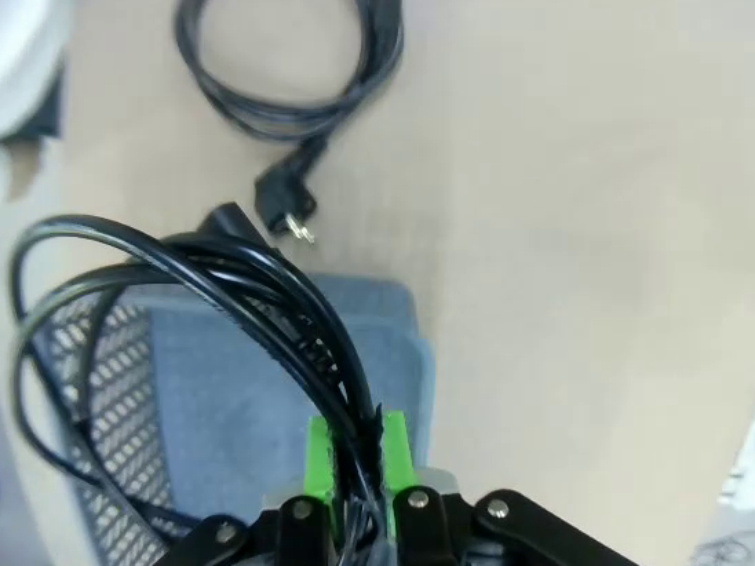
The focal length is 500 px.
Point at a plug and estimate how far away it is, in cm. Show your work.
Position in the image: (284, 203)
Edge pixels: (255, 182), (307, 188)
Span in the image = √((307 − 255)² + (188 − 182)²) = 52 px
Real span ≈ 3.4 cm
Depth = focal length × real span / span in the image = 500 × 3.4 / 52 = 32.7 cm
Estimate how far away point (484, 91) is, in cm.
29.5
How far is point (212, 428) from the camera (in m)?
0.394
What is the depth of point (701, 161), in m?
0.289
